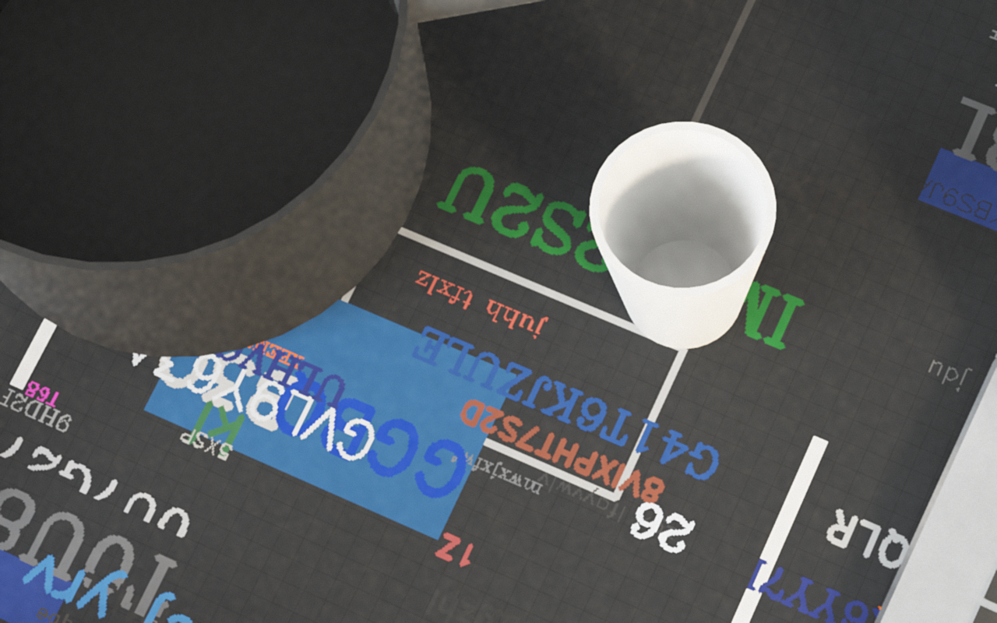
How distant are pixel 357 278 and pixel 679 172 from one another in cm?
13.9

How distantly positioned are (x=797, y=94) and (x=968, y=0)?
0.258ft

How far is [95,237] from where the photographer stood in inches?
39.65

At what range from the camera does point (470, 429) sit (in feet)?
3.203

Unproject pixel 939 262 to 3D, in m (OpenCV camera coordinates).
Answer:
(0.170, -0.019, 0.983)

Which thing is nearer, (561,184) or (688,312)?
(688,312)

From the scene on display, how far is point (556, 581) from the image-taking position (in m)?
0.956

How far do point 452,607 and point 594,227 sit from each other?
160 mm

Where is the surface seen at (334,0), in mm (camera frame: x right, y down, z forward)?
(-66, -125, 1031)

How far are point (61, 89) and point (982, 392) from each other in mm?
383

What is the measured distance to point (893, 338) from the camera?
3.199ft

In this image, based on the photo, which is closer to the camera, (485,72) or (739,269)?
(739,269)

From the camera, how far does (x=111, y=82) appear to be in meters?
1.027

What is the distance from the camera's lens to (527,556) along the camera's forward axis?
0.960 metres

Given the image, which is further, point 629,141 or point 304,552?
point 304,552

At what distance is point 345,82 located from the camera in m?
1.019

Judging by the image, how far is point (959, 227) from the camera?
987 mm
